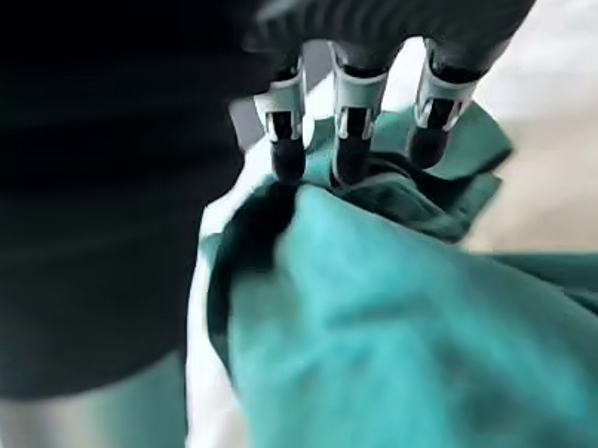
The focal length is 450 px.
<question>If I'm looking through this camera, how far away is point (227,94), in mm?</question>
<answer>62 millimetres</answer>
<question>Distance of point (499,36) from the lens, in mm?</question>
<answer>100 millimetres</answer>
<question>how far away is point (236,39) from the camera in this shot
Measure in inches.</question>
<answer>2 inches</answer>
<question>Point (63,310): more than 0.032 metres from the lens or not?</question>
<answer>Yes</answer>
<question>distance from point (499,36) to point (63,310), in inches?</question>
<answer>4 inches</answer>
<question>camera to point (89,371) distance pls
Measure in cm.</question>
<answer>7 centimetres</answer>
